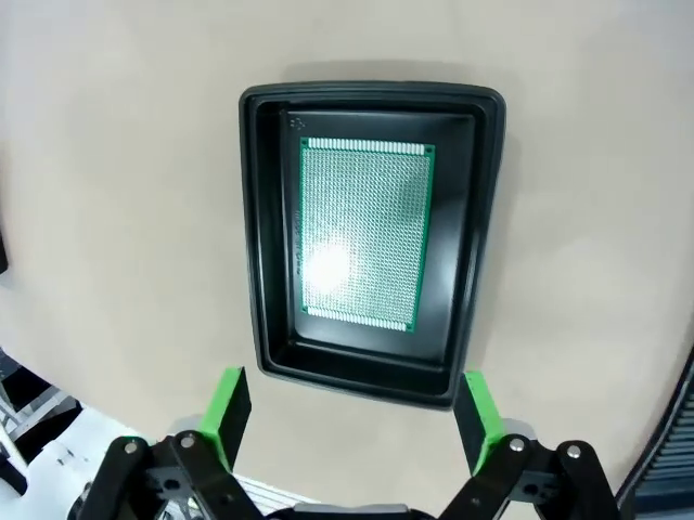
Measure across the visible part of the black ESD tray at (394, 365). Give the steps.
Physical size ≈ 13.3 cm
Edge pixels: (247, 226), (483, 249)
Size in the image = sqrt((483 - 247)^2 + (249 - 226)^2) = 237 px
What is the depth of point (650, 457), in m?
0.216
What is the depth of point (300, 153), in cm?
22.7
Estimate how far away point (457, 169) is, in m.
0.204
